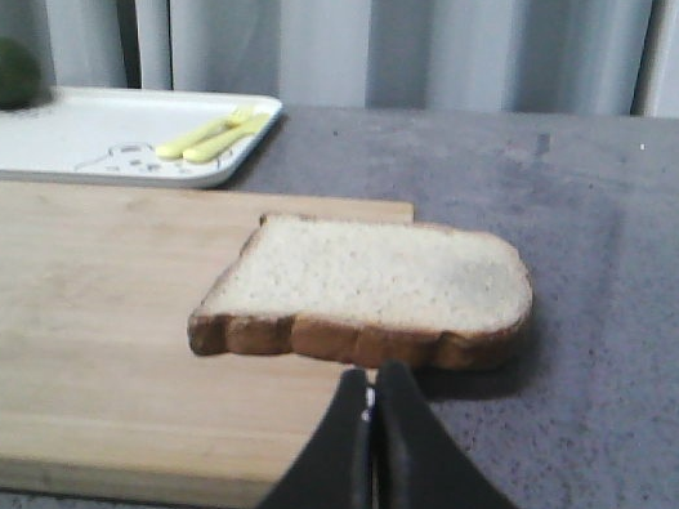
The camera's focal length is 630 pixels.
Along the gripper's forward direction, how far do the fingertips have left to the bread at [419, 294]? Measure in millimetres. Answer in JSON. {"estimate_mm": 153}
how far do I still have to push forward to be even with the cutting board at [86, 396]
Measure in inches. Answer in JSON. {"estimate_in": 4.0}
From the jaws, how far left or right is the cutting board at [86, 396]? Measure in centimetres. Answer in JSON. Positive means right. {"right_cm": -10.7}
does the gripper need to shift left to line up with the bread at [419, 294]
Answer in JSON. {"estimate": false}
